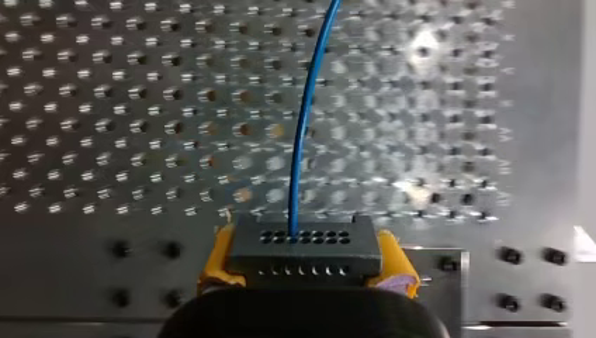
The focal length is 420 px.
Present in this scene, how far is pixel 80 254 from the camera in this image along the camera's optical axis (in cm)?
25.6

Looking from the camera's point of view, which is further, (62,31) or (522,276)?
(522,276)

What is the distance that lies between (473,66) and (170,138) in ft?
0.622

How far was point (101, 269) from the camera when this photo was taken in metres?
0.257

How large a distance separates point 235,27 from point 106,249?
15.4 centimetres

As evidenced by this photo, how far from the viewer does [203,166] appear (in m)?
0.257

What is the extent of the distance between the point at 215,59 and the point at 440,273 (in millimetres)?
189

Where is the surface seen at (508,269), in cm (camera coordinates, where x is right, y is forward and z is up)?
(13.2, 27.0, -5.6)

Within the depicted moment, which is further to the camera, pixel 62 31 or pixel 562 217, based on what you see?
pixel 562 217

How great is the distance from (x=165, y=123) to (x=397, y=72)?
0.144 meters

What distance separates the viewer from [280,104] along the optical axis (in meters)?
0.257

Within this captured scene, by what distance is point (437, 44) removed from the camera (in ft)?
0.851

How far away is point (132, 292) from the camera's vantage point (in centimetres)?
25.9

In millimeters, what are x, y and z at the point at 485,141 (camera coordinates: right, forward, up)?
(116, 264, 24)

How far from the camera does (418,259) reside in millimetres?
262

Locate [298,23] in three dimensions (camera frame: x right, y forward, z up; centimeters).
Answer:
(-0.1, 25.4, 9.4)

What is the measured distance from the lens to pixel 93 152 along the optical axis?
253mm

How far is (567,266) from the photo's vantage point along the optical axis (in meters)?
0.271

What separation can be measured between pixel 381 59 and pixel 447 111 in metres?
0.052

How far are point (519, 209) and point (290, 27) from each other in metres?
0.182
